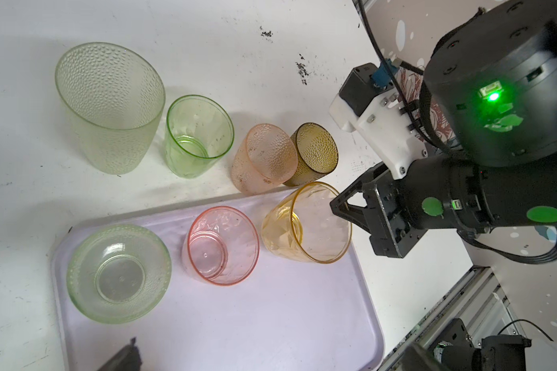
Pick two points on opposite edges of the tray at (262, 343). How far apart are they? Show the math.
Actual size: about 39.6 cm
Edge pixels: (62, 351), (373, 305)
Size in the image = sqrt((373 - 62)^2 + (351 - 305)^2) = 314 px
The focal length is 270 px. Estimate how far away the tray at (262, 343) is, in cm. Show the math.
Distance = focal length * actual size / size in the image = 270 * 39.6 / 314 = 34.1 cm
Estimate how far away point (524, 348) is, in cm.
36.2
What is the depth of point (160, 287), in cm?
23.0
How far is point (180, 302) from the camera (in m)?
0.302
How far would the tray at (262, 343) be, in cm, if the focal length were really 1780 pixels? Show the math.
Distance = focal length * actual size / size in the image = 1780 * 39.6 / 314 = 224.5 cm
